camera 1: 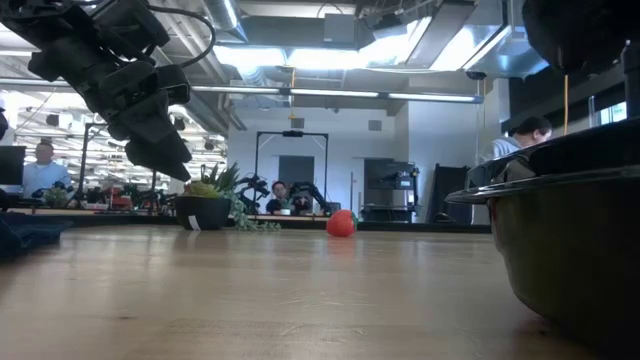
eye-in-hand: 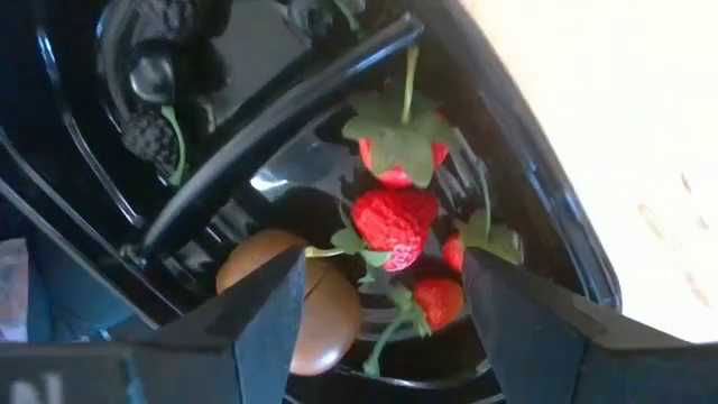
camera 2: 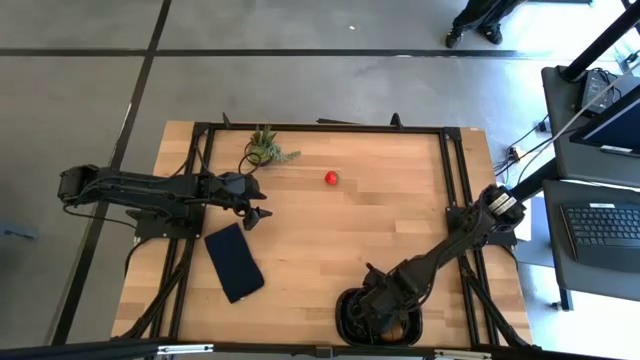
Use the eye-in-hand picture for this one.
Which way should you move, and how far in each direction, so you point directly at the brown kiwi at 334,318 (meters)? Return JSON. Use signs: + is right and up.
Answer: {"right_m": -0.020, "up_m": -0.038}
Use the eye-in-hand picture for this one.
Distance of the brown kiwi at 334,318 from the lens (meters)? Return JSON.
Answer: {"answer_m": 0.144}
